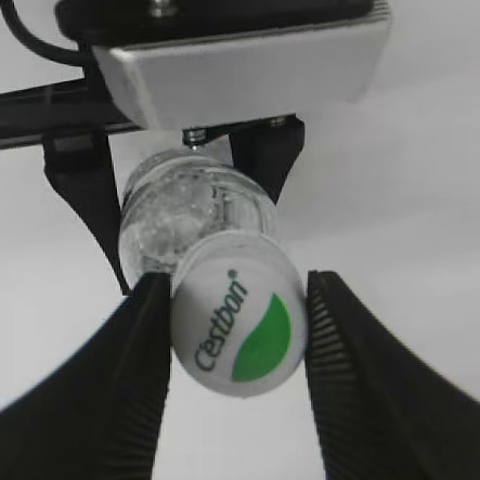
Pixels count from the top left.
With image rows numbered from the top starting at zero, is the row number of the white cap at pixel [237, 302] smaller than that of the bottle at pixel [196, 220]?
no
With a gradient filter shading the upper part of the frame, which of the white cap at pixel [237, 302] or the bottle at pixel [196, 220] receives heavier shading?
the bottle
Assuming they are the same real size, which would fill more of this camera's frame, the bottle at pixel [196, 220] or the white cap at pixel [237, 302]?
the white cap
